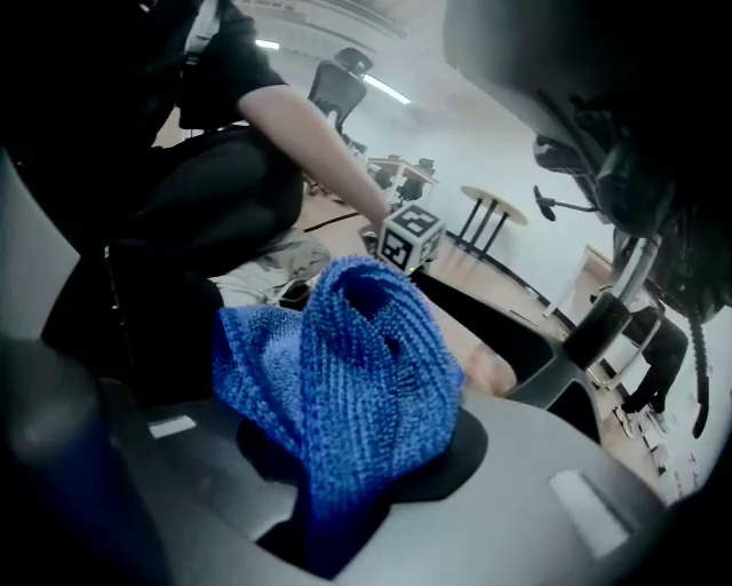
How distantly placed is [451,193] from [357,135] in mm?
2660

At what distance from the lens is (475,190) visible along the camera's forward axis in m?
1.802

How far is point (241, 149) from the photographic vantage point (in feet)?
0.501

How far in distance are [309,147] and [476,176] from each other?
311.0cm

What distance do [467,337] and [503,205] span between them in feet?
7.093

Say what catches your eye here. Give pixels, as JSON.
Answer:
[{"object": "knit cloth", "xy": [342, 367]}]

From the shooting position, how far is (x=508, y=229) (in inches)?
75.20

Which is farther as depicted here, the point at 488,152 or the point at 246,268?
the point at 488,152

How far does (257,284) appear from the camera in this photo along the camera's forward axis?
19.4 centimetres

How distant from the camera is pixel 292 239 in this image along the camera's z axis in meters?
0.261

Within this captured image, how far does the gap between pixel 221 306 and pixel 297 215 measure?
18.8 centimetres

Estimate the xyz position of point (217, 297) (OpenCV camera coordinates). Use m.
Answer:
(-0.139, 0.009, 0.135)

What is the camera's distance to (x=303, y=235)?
278 millimetres

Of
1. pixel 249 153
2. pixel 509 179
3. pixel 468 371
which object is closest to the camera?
pixel 249 153

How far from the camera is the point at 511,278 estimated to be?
1.906 meters

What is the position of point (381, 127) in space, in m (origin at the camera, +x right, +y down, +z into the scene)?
(0.402, -3.737, 3.147)

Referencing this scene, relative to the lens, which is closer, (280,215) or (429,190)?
(280,215)

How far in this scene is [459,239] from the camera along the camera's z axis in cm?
234.3
